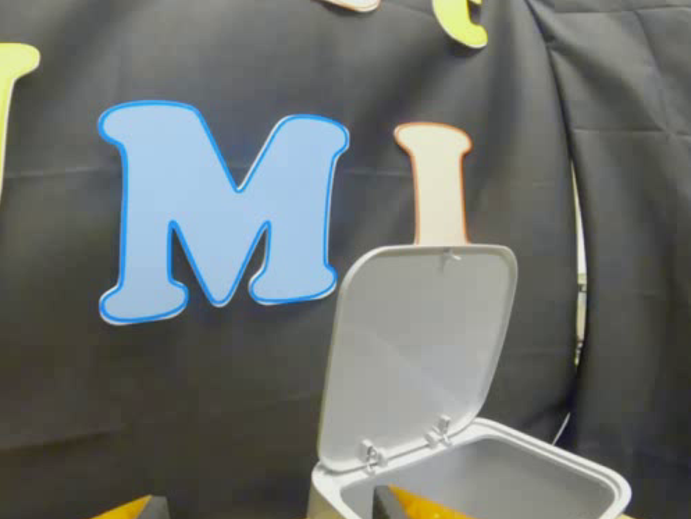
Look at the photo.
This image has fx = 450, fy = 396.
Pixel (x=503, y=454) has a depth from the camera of 37.2 cm.
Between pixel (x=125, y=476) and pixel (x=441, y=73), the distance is 104.5 cm.
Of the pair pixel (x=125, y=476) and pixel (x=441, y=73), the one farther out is pixel (x=441, y=73).
